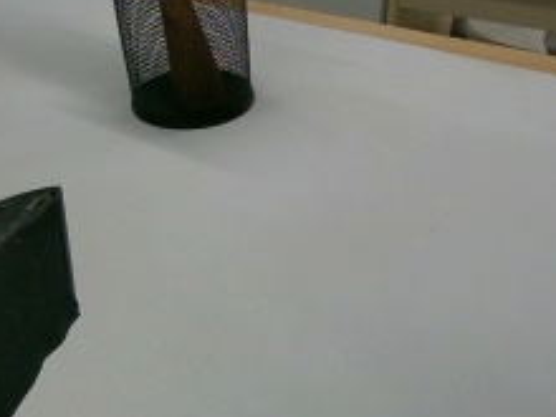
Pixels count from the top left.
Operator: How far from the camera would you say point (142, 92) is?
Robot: In this image, the depth of point (142, 92) is roughly 33.6 centimeters.
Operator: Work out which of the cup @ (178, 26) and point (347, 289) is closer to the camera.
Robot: Looking at the cup @ (178, 26) and point (347, 289), what sits nearer the lens is point (347, 289).
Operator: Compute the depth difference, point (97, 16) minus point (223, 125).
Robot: Seen from the camera, point (97, 16) lies further off than point (223, 125) by about 18.6 centimeters.
